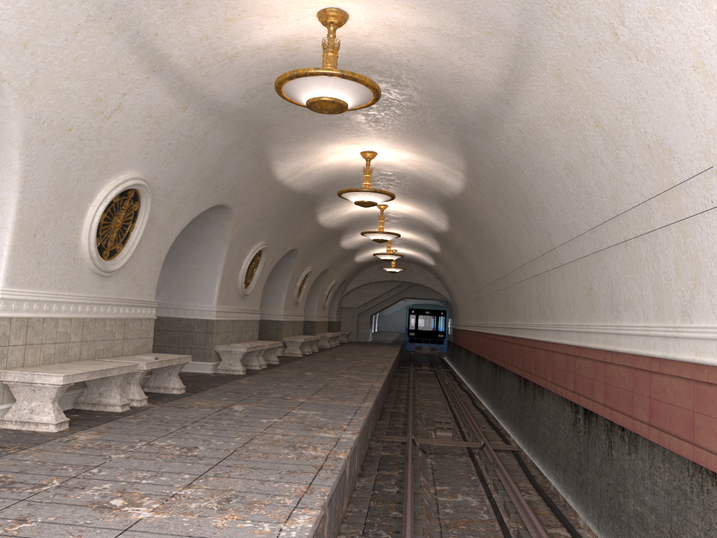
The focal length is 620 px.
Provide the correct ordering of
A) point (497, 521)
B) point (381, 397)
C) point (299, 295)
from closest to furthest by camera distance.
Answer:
1. point (497, 521)
2. point (381, 397)
3. point (299, 295)

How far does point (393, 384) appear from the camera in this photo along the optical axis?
21.2 meters

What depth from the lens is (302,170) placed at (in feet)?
36.3

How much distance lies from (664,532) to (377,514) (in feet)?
10.1

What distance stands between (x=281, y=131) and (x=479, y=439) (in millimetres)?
6531

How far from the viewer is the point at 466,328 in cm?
2251

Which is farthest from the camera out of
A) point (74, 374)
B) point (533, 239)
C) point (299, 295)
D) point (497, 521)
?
point (299, 295)

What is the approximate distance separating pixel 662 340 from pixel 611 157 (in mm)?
1547

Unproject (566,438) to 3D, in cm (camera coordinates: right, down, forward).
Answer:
(271, 221, 807)

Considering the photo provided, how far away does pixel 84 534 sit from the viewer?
3.06m

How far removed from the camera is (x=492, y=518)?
24.3 ft

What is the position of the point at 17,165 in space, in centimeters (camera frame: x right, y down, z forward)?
(-292, -88, 530)

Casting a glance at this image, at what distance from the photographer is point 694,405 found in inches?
169

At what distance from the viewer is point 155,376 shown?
27.5 feet

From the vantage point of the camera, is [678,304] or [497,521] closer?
[678,304]

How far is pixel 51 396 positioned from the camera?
5486mm

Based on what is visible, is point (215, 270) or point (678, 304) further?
point (215, 270)

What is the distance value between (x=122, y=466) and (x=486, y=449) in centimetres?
727

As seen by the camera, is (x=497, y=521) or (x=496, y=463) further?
(x=496, y=463)

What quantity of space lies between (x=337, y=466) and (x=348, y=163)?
7458mm

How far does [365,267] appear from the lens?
29.2 meters

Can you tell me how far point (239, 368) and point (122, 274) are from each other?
13.8 feet

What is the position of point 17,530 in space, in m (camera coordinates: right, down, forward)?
(-1.68, 1.29, 3.06)
